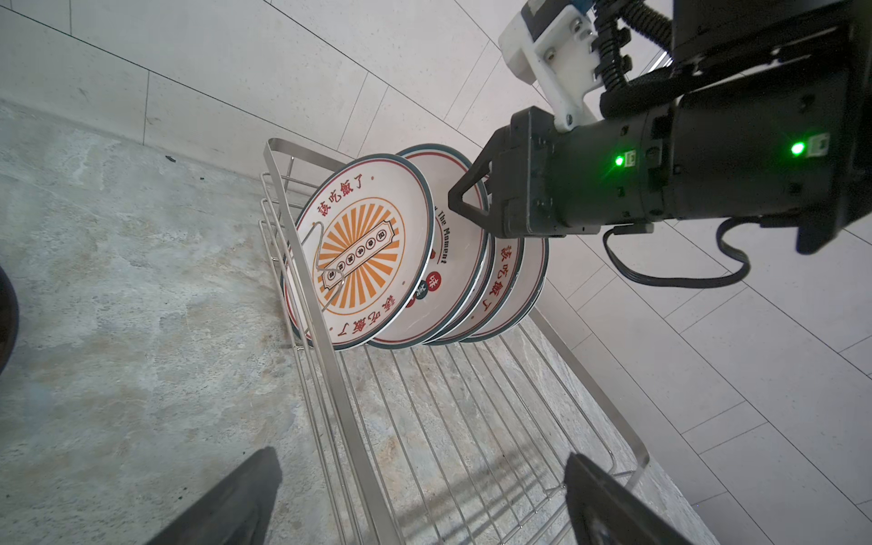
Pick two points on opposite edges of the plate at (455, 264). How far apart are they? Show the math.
Real span ≈ 17.7 cm
Opposite edges: (421, 342), (450, 148)
Span in pixels = √((450 − 421)² + (342 − 148)²) = 196 px
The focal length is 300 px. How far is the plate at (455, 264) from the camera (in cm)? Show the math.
Distance = focal length × real span ÷ span in pixels = 300 × 17.7 ÷ 196 = 27.1 cm
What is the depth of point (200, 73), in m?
0.38
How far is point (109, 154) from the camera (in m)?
0.33
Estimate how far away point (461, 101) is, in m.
0.55
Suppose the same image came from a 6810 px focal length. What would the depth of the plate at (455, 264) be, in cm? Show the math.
Distance = focal length × real span ÷ span in pixels = 6810 × 17.7 ÷ 196 = 615.0 cm
